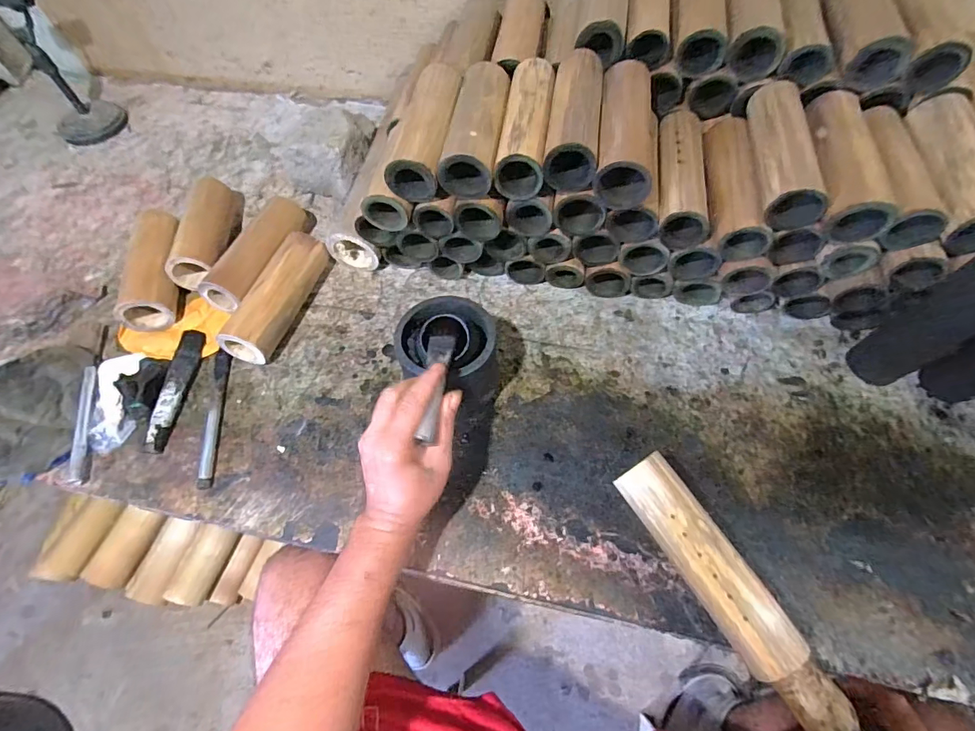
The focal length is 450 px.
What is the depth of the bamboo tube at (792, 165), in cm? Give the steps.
Edge pixels: (771, 82), (799, 229)
Physical size: about 16.2 cm
Apparent size = sqrt((799 - 771)^2 + (229 - 82)^2) = 150 px
Depth = focal length * physical size / apparent size = 450 * 16.2 / 150 = 48.6 cm
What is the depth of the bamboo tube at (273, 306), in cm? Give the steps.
Edge pixels: (314, 238), (236, 359)
Physical size: about 18.5 cm
Apparent size = sqrt((314 - 236)^2 + (359 - 238)^2) = 144 px
Depth = focal length * physical size / apparent size = 450 * 18.5 / 144 = 57.8 cm
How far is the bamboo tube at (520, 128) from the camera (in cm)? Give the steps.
Edge pixels: (532, 57), (516, 200)
Physical size: about 16.2 cm
Apparent size = sqrt((532 - 516)^2 + (200 - 57)^2) = 144 px
Depth = focal length * physical size / apparent size = 450 * 16.2 / 144 = 50.6 cm
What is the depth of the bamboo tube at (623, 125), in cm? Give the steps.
Edge pixels: (635, 60), (620, 209)
Physical size: about 16.5 cm
Apparent size = sqrt((635 - 620)^2 + (209 - 60)^2) = 150 px
Depth = focal length * physical size / apparent size = 450 * 16.5 / 150 = 49.5 cm
